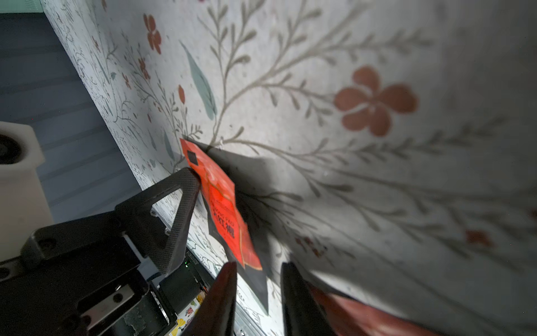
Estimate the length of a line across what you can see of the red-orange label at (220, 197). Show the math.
Real size ≈ 6.8 cm
Edges: (201, 150), (250, 266)
Size in the image = √((250 - 201)² + (266 - 150)²) = 126 px
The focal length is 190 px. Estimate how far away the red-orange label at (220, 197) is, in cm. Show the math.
Depth = focal length × real size / size in the image = 190 × 6.8 / 126 = 10.3 cm
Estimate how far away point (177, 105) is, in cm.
11.0
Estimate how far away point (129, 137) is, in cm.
28.4
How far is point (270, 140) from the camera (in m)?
0.067
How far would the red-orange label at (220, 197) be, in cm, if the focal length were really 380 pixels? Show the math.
Depth = focal length × real size / size in the image = 380 × 6.8 / 126 = 20.5 cm
